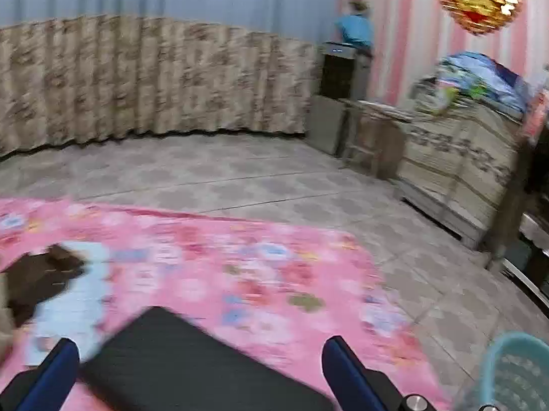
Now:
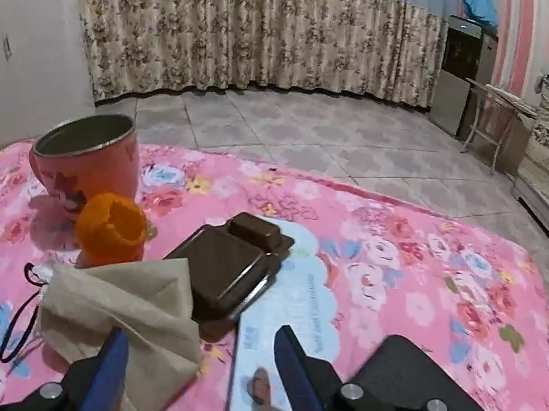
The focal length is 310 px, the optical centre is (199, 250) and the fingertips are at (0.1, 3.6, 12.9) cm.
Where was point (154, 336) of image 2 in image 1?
out of view
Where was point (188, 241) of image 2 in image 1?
[13, 263]
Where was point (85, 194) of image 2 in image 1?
out of view
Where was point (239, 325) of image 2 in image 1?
[40, 309]
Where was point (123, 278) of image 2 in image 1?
out of view
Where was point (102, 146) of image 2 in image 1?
out of view
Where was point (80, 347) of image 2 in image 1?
out of view
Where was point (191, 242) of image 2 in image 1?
[15, 263]
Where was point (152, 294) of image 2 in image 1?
out of view
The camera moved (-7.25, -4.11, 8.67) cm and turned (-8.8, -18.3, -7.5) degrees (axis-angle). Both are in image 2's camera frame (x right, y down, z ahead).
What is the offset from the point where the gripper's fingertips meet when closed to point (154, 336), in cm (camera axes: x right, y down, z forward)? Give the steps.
In image 1: out of view, so can't triangulate
Depth by eye ~ 13.4 cm
Right of the camera ~ -2.0 cm
Down from the camera ~ 3.9 cm
From the fingertips = (right, down, depth) - fingertips = (-2.0, 3.9, 13.4) - (0.1, 3.6, 12.9) = (-2.1, 0.3, 0.5) cm
Is that point where the fingertips would close? maybe
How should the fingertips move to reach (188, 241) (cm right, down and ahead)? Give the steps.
In image 1: (13, 263)
Lens distortion: too large to triangulate
Depth by eye ~ 18.9 cm
Right of the camera = (x - centre x) * depth / focal length = (188 - 199) * 18.9 / 310 = -0.7 cm
Down from the camera = (y - centre y) * depth / focal length = (241 - 250) * 18.9 / 310 = -0.5 cm
From the fingertips = (right, down, depth) - fingertips = (-0.7, -0.5, 18.9) - (0.1, 3.6, 12.9) = (-0.8, -4.1, 6.0) cm
Is that point where the fingertips would close? no
